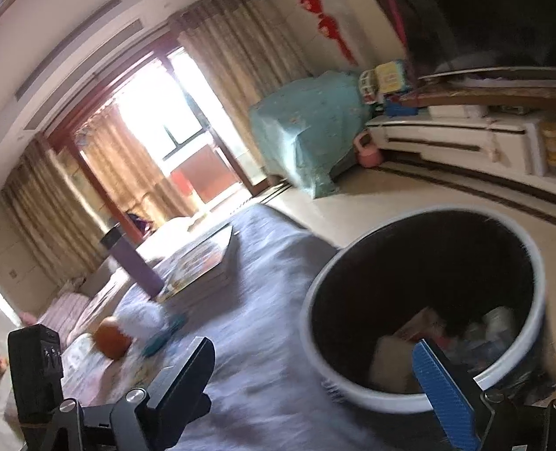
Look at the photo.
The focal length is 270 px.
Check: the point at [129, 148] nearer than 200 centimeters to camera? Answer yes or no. No.
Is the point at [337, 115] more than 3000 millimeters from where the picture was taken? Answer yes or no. No.
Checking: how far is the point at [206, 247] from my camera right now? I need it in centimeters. 55.3 centimeters.
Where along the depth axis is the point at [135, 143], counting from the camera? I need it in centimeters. 334.0 centimeters.
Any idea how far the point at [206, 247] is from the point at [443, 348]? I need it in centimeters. 47.0 centimeters.
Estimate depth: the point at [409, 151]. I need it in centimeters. 145.5 centimeters.
